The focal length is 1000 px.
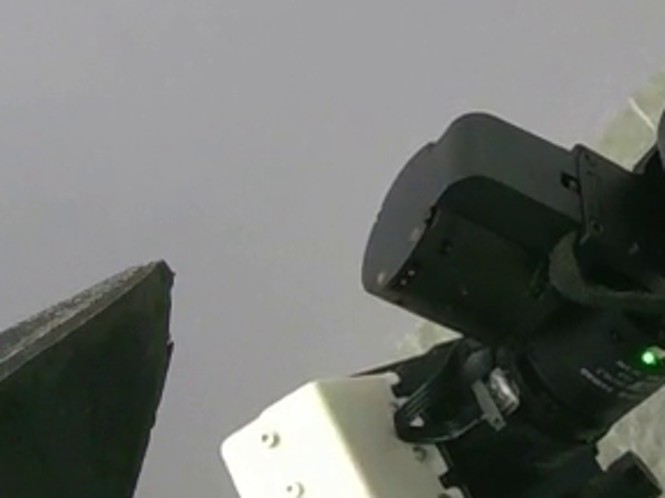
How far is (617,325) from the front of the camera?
0.33 m

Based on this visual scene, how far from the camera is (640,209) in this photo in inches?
12.99

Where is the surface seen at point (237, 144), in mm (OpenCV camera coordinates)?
(-68, -80, 773)

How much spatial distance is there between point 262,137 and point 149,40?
11.0cm

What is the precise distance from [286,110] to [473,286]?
0.47 metres

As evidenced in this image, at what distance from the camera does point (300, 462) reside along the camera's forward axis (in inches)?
14.71

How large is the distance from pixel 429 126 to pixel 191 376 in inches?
10.78

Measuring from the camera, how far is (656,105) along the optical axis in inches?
32.72

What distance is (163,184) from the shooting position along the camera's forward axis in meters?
0.77

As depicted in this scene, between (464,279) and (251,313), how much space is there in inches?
19.94

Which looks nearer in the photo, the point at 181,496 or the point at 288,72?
the point at 288,72

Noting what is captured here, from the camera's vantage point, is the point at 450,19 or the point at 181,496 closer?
the point at 450,19

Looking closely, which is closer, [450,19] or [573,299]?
[573,299]

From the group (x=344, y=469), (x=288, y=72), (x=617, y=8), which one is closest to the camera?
(x=344, y=469)

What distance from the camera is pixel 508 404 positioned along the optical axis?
1.204 feet

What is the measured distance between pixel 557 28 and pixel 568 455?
52.1cm

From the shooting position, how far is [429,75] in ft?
2.63

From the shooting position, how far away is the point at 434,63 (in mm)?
800

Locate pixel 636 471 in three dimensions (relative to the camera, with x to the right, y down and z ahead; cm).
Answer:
(16.5, 12.1, 53.3)

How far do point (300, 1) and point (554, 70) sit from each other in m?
0.23

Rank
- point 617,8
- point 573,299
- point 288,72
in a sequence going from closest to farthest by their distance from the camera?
point 573,299 → point 288,72 → point 617,8

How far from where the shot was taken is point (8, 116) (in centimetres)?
72.1

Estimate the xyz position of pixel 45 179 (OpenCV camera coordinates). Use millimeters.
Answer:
(-196, -50, 741)
